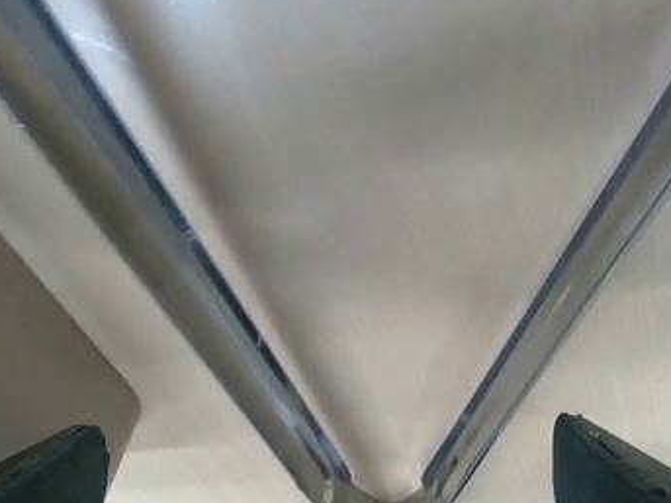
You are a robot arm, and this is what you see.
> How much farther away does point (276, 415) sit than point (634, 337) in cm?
2.9 cm
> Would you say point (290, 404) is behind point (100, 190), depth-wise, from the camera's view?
yep
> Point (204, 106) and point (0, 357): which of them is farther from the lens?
point (0, 357)
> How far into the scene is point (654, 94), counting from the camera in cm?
12.8 cm
